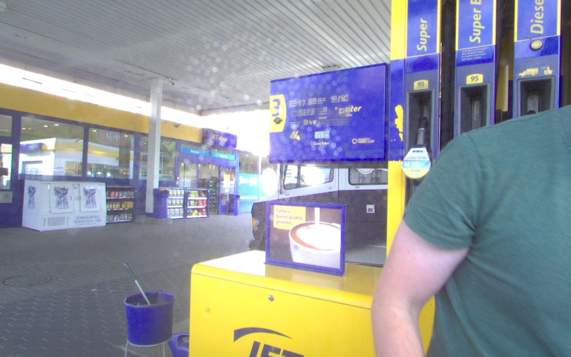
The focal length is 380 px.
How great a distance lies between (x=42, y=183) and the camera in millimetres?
9122

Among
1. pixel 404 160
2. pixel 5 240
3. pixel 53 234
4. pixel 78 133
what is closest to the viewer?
pixel 404 160

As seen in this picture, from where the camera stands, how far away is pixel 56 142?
49.3ft

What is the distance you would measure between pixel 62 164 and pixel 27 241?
8427 mm

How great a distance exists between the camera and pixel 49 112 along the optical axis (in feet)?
32.5

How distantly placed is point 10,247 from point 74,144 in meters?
9.78

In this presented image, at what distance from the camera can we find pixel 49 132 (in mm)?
13166

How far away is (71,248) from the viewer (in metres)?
7.58

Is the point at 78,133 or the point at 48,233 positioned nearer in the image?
the point at 48,233

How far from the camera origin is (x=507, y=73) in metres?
1.06

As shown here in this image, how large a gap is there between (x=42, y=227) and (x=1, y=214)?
1.11 metres

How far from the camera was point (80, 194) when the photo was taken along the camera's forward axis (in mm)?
9947

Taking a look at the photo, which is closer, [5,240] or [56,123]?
[5,240]

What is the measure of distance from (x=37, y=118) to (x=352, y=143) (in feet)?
38.4

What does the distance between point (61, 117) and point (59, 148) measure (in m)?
5.30

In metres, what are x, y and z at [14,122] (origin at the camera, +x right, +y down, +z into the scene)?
(-8.27, -1.64, 11.08)

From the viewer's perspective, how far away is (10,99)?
29.9 feet

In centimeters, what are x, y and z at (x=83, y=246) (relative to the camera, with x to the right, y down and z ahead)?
(-429, 138, 783)

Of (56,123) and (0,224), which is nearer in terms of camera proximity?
(0,224)

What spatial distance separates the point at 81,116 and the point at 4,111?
6.52ft

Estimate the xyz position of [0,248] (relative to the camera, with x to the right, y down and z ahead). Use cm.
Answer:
(-543, 128, 694)

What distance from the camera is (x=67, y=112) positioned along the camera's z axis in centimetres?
1035

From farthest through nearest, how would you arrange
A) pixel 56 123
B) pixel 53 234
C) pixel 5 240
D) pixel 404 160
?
pixel 56 123 > pixel 53 234 > pixel 5 240 > pixel 404 160
